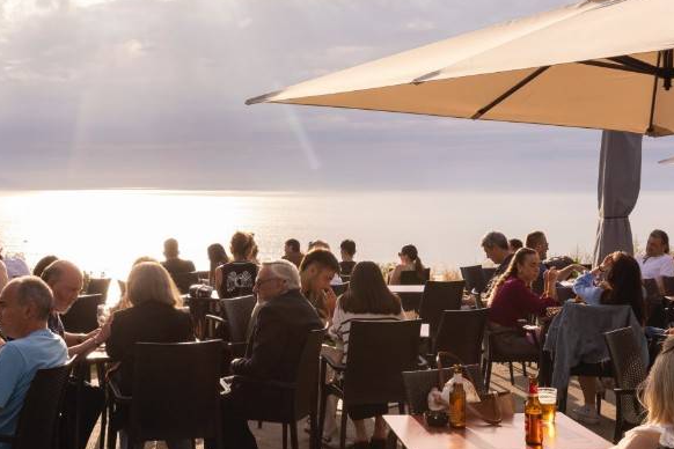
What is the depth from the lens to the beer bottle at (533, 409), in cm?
377.3
